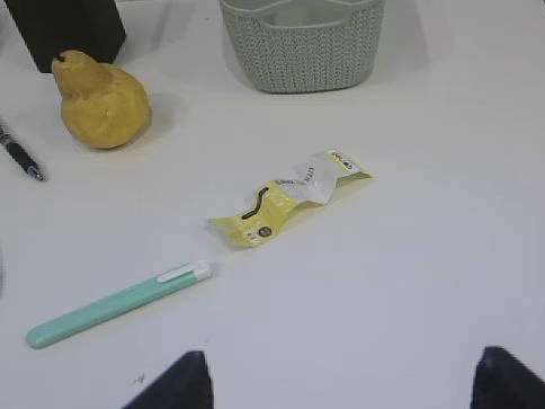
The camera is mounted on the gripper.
Question: The yellow pear is to the right of the end effector, true? (yes/no)
Answer: no

Question: Along the gripper's pointing direction, how far is the fingertip plane from the yellow pear, in centimeters?
Answer: 37.7 centimetres

